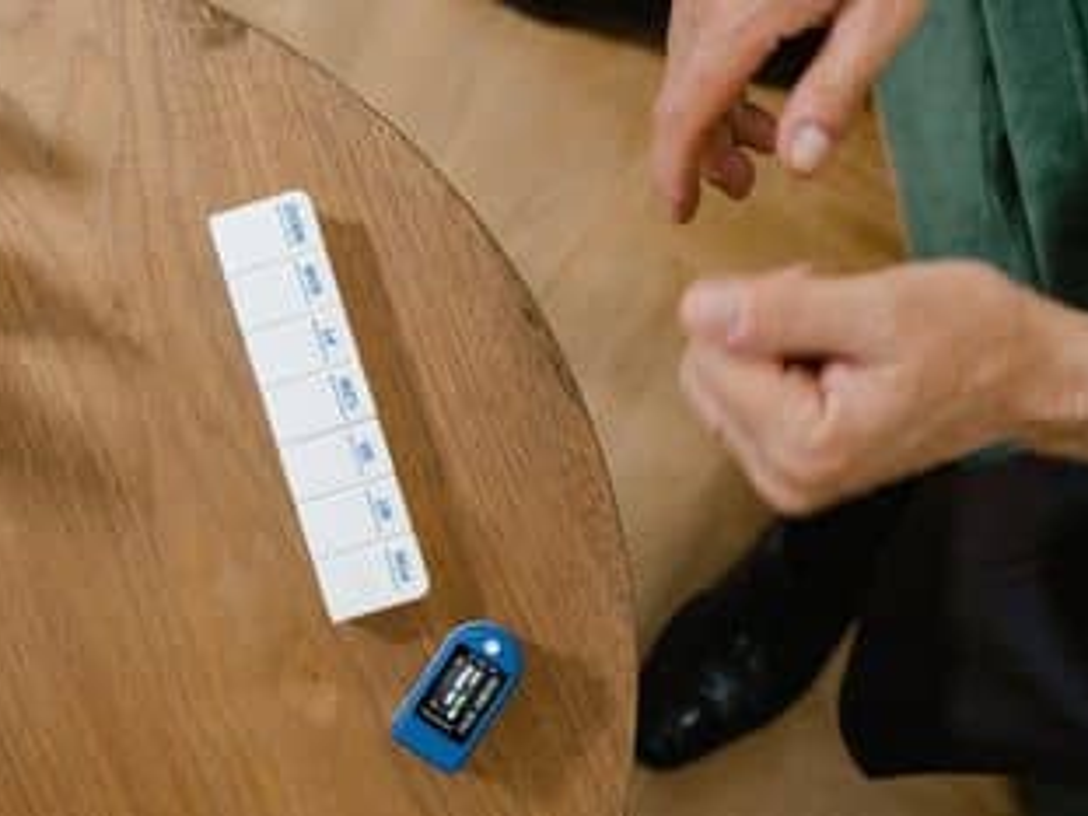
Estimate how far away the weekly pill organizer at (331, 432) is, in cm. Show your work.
Edges: (256, 200), (383, 612)
Actual span: about 24.3 cm
Span in pixels = sqrt((383 - 256)^2 + (612 - 200)^2) = 431 px
Focal length: about 1530 px
Distance = focal length * actual span / span in pixels = 1530 * 24.3 / 431 = 86.3 cm
